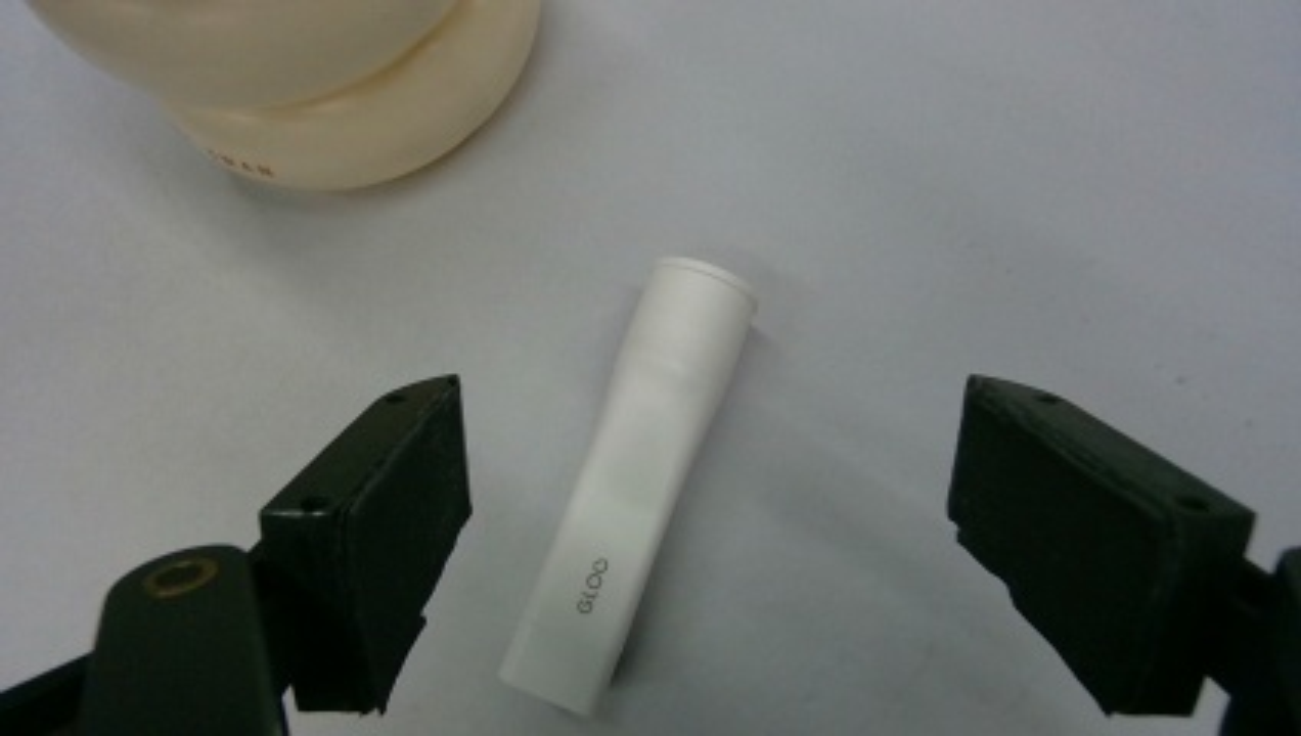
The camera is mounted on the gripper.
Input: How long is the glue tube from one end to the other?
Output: 9.5 cm
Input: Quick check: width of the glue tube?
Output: 2.0 cm
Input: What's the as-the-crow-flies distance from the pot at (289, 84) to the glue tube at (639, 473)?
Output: 10.6 cm
